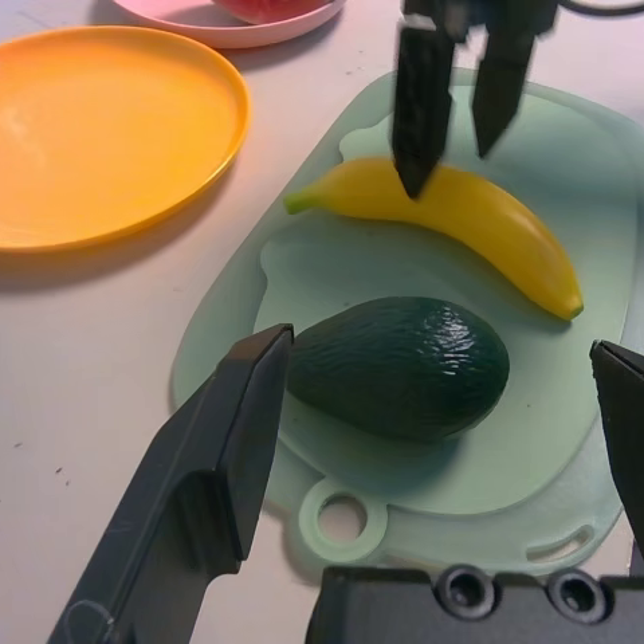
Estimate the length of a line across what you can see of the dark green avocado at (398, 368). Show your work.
Physical span ~ 5.1 cm
Opposite edges: (388, 435), (410, 297)
Apparent span = sqrt((410 - 388)**2 + (435 - 297)**2) = 140 px
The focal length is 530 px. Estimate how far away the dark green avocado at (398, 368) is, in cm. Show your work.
Depth = focal length * physical span / apparent span = 530 * 5.1 / 140 = 19.3 cm
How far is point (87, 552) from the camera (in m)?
0.201
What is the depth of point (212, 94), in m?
0.345
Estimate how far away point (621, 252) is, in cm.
28.8
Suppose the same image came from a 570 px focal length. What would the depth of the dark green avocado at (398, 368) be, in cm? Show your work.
Depth = focal length * physical span / apparent span = 570 * 5.1 / 140 = 20.8 cm
